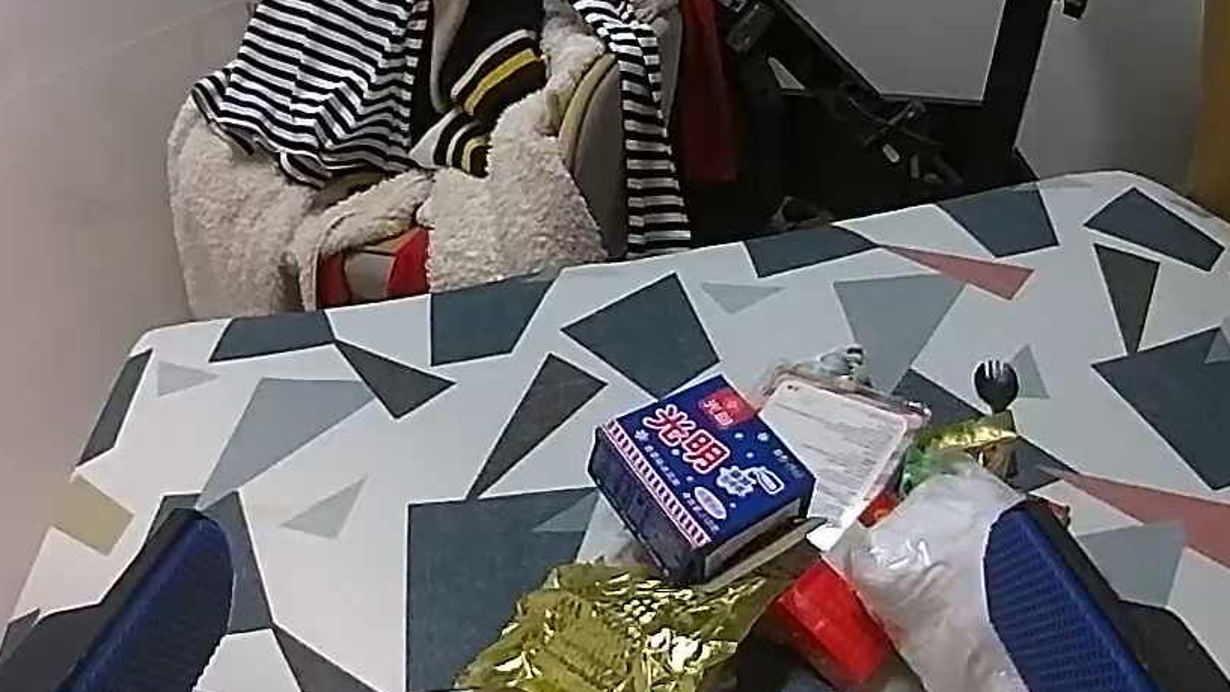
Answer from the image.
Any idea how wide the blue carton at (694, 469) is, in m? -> 0.086 m
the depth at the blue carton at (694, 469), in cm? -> 44.1 cm
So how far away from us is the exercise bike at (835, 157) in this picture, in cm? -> 133.5 cm
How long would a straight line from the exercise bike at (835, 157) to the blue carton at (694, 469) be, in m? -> 0.973 m
